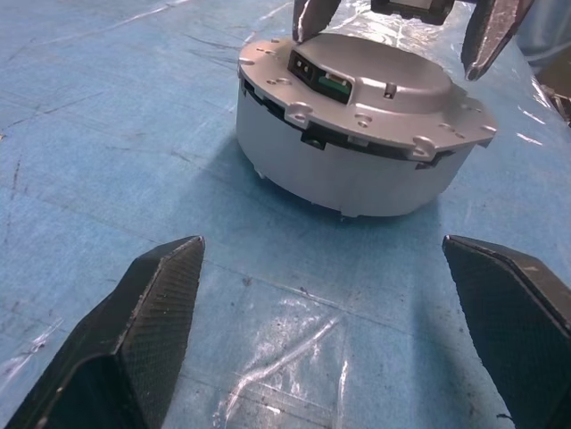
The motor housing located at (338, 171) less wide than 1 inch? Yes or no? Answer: no
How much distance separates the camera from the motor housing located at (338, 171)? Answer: 10.7 centimeters
